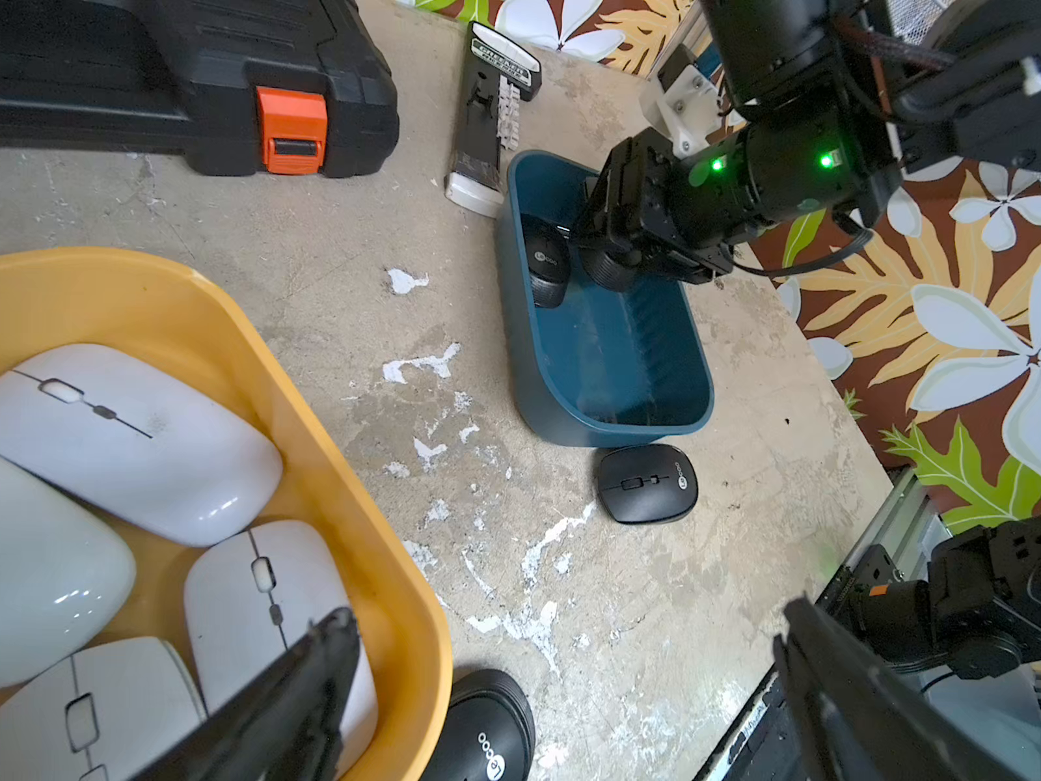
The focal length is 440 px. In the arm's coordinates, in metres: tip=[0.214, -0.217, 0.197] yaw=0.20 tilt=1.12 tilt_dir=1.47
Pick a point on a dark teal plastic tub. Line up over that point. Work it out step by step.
Dark teal plastic tub: pixel (607, 359)
Where the gripper would land: (426, 655)
Gap right in the picture ~ 0.139 m
Gap up in the picture ~ 0.227 m
Picture right, in the arm's axes = (cos(yaw), sin(yaw)) = (cos(0.20), sin(0.20)) = (0.980, 0.199)
Picture up, in the arm's axes = (-sin(yaw), cos(yaw)) = (-0.199, 0.980)
Move = gap right * picture right + gap up * picture up = 0.139 * (0.980, 0.199) + 0.227 * (-0.199, 0.980) = (0.091, 0.250) m
Goal = tip + move = (0.214, -0.217) + (0.091, 0.250) = (0.305, 0.033) m
Distance to move = sqrt(0.091**2 + 0.250**2) = 0.266 m
Lined up already (within 0.02 m)? 0.266 >= 0.02, so no
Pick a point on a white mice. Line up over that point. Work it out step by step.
White mice: pixel (86, 416)
Where the gripper would land: (426, 655)
Gap right in the picture ~ -0.150 m
Gap up in the picture ~ 0.080 m
Picture right, in the arm's axes = (cos(yaw), sin(yaw)) = (cos(0.20), sin(0.20)) = (0.980, 0.199)
Picture up, in the arm's axes = (-sin(yaw), cos(yaw)) = (-0.199, 0.980)
Move = gap right * picture right + gap up * picture up = -0.150 * (0.980, 0.199) + 0.080 * (-0.199, 0.980) = (-0.163, 0.049) m
Goal = tip + move = (0.214, -0.217) + (-0.163, 0.049) = (0.051, -0.168) m
Distance to move = sqrt((-0.163)**2 + 0.049**2) = 0.170 m
Lined up already (within 0.02 m)? 0.170 >= 0.02, so no
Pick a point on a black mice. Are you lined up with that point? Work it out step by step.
Black mice: pixel (646, 476)
Where the gripper would land: (426, 655)
Gap right in the picture ~ 0.156 m
Gap up in the picture ~ 0.116 m
Picture right, in the arm's axes = (cos(yaw), sin(yaw)) = (cos(0.20), sin(0.20)) = (0.980, 0.199)
Picture up, in the arm's axes = (-sin(yaw), cos(yaw)) = (-0.199, 0.980)
Move = gap right * picture right + gap up * picture up = 0.156 * (0.980, 0.199) + 0.116 * (-0.199, 0.980) = (0.130, 0.145) m
Goal = tip + move = (0.214, -0.217) + (0.130, 0.145) = (0.344, -0.072) m
Distance to move = sqrt(0.130**2 + 0.145**2) = 0.195 m
Lined up (within 0.02 m)? 0.195 >= 0.02, so no
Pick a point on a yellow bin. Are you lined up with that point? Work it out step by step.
Yellow bin: pixel (135, 302)
Where the gripper would land: (426, 655)
Gap right in the picture ~ -0.153 m
Gap up in the picture ~ 0.130 m
Picture right, in the arm's axes = (cos(yaw), sin(yaw)) = (cos(0.20), sin(0.20)) = (0.980, 0.199)
Picture up, in the arm's axes = (-sin(yaw), cos(yaw)) = (-0.199, 0.980)
Move = gap right * picture right + gap up * picture up = -0.153 * (0.980, 0.199) + 0.130 * (-0.199, 0.980) = (-0.176, 0.097) m
Goal = tip + move = (0.214, -0.217) + (-0.176, 0.097) = (0.038, -0.120) m
Distance to move = sqrt((-0.176)**2 + 0.097**2) = 0.201 m
Lined up (within 0.02 m)? 0.201 >= 0.02, so no
